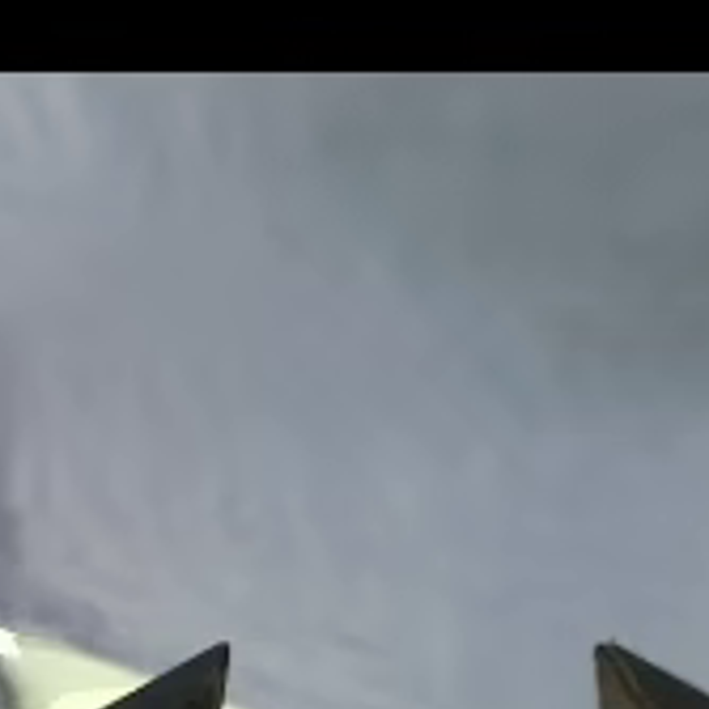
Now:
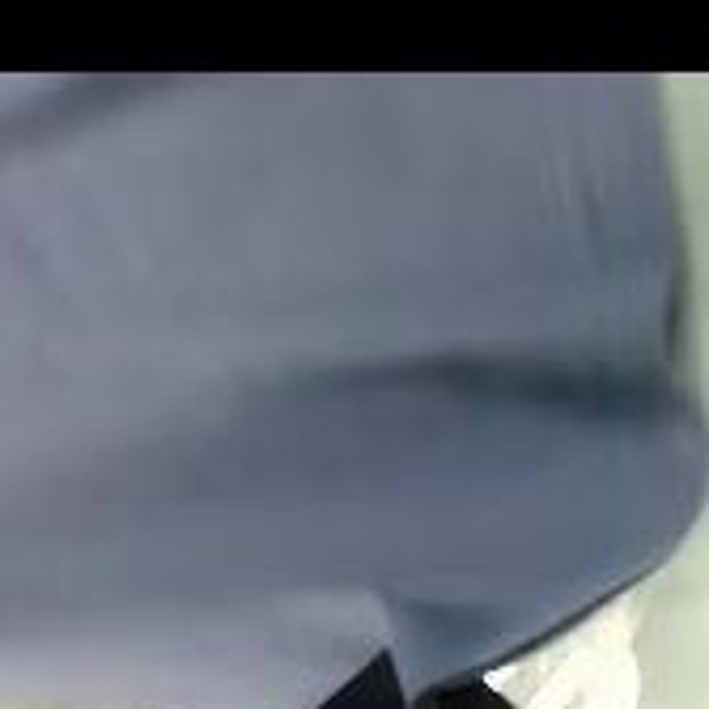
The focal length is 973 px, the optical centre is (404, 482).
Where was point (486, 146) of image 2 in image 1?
out of view
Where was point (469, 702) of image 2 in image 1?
on the gripper
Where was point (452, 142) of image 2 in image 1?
out of view
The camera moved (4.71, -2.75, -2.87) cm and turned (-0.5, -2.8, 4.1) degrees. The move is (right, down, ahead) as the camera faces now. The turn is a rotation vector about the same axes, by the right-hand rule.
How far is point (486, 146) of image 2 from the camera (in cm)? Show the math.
Match in image 1: out of view, so can't triangulate
Estimated depth ≈ 19.0 cm
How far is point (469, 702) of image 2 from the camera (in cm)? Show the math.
Match in image 1: it moves with the camera, so can't triangulate
Estimated depth ≈ 16.2 cm
